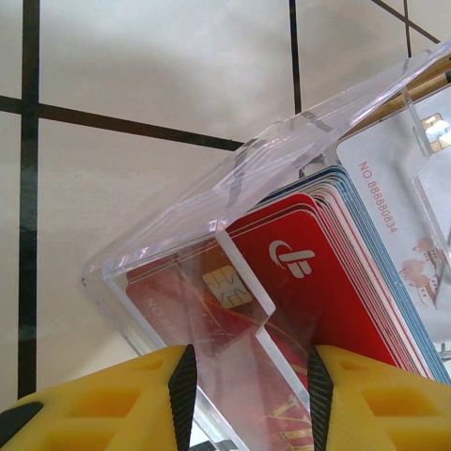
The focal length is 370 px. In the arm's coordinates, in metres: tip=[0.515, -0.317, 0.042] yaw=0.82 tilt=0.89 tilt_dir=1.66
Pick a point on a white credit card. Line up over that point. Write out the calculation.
White credit card: pixel (375, 155)
Going straight down, the gripper lands at: (250, 363)
Gap right in the picture: about 0.032 m
Gap up in the picture: about 0.057 m
Picture right, in the arm's axes = (cos(yaw), sin(yaw)) = (cos(0.82), sin(0.82)) = (0.682, 0.731)
Picture up, in the arm's axes = (-sin(yaw), cos(yaw)) = (-0.731, 0.682)
Move = gap right * picture right + gap up * picture up = 0.032 * (0.682, 0.731) + 0.057 * (-0.731, 0.682) = (-0.020, 0.062) m
Goal = tip + move = (0.515, -0.317) + (-0.020, 0.062) = (0.495, -0.255) m
Distance to move = sqrt((-0.020)^2 + 0.062^2) = 0.065 m
Already lined up (within 0.02 m)? 0.065 >= 0.02, so no
